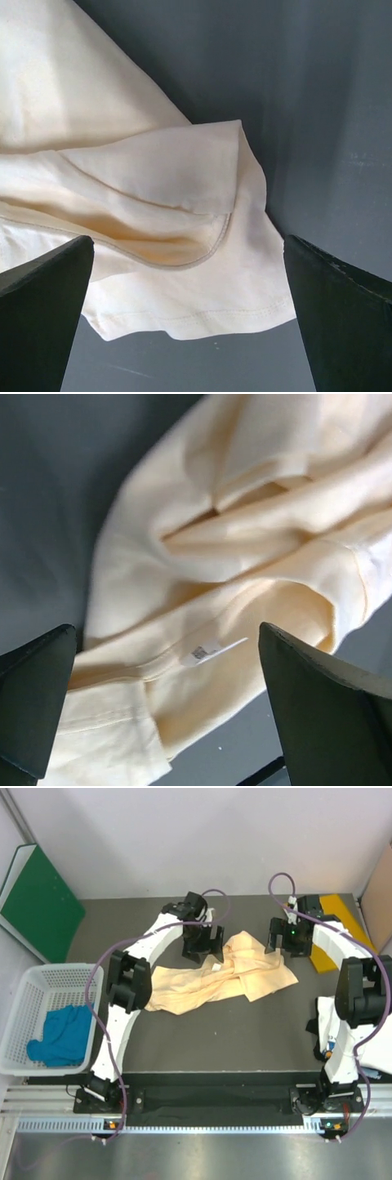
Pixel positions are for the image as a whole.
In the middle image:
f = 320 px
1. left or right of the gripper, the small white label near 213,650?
right
